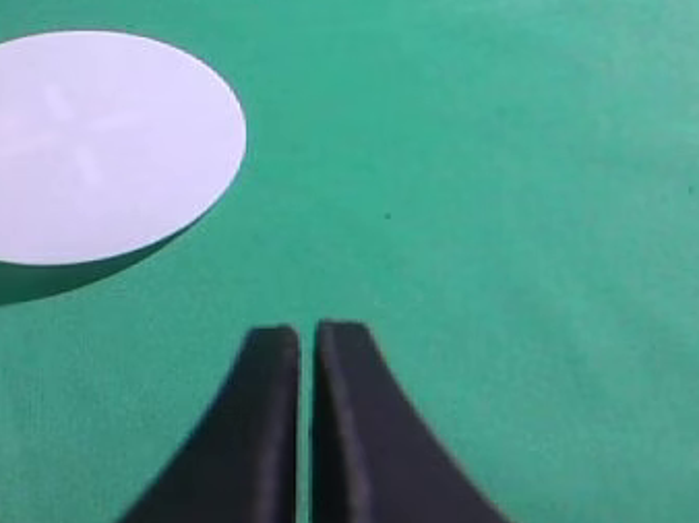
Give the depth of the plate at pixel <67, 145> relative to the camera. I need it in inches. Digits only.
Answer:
13
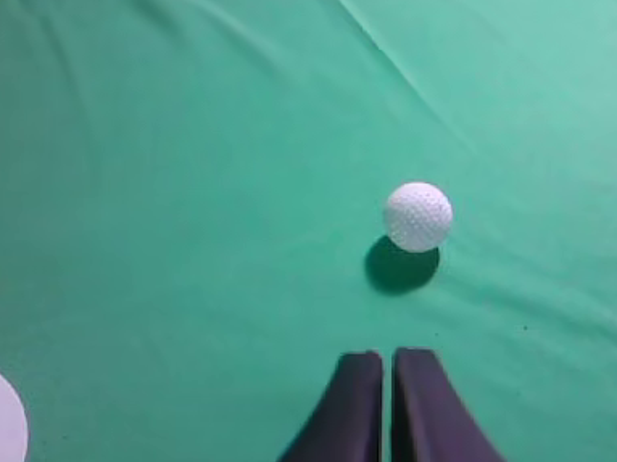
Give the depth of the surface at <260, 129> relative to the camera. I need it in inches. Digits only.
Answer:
21
